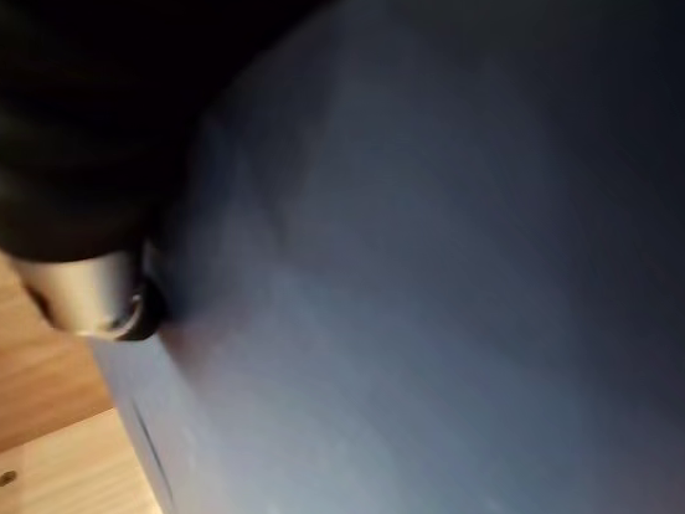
Q1. The spot at pixel (421, 348) is how far from the camera?
[A] 2.4 centimeters
[B] 5.2 centimeters
A1. B

Q2. Camera-to-spot at pixel (266, 128) range?
[A] 21.3 centimeters
[B] 10.9 centimeters
[C] 2.9 centimeters
[D] 5.6 centimeters
A2. D

Q3. Is the gap between the camera and the spot at pixel (138, 200) smaller than 3 centimeters?
[A] No
[B] Yes
A3. A

Q4. What's the length of the vector from the spot at pixel (289, 315) to the spot at pixel (421, 348)?
[A] 1.1 centimeters
[B] 2.4 centimeters
[C] 5.0 centimeters
[D] 10.5 centimeters
A4. B

